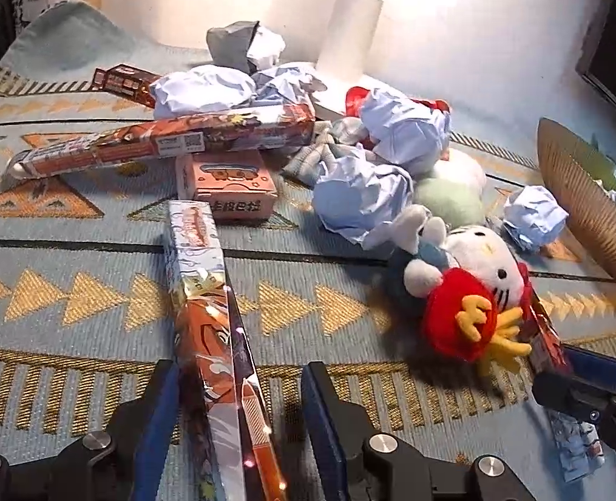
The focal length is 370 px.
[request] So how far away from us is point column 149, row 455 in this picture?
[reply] It's roughly 7.1 cm from the lens.
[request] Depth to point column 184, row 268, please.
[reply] I'd estimate 13.4 cm.
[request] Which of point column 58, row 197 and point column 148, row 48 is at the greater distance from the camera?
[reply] The more distant is point column 148, row 48.
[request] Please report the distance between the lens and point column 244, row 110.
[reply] Roughly 18.8 cm.
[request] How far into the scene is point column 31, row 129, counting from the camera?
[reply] The depth is 20.5 cm.
